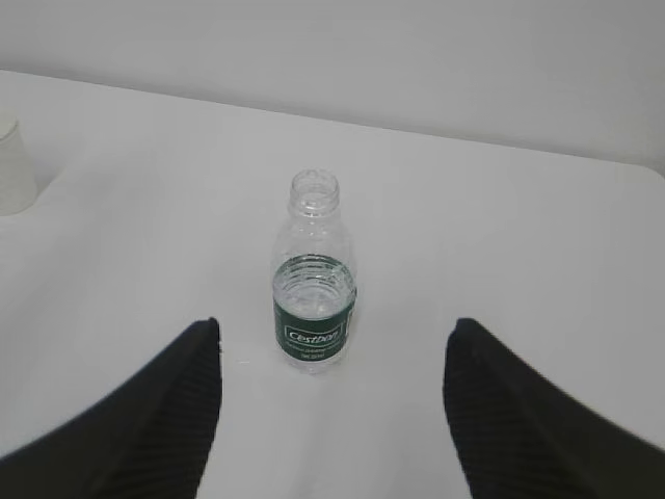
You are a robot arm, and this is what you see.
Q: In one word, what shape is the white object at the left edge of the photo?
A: Cylindrical
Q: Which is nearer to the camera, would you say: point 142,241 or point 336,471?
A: The nearer to the camera, of point 142,241 and point 336,471, is point 336,471.
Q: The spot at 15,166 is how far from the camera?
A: Along the camera's viewing axis, the spot at 15,166 is 49.6 cm out.
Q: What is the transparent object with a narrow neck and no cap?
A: It is a plastic bottle.
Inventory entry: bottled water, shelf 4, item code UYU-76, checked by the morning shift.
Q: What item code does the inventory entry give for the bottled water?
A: The item code is UYU-76.
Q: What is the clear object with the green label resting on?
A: A white table
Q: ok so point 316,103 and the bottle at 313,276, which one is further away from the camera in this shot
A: Of the pair point 316,103 and the bottle at 313,276, the one farther out is point 316,103.
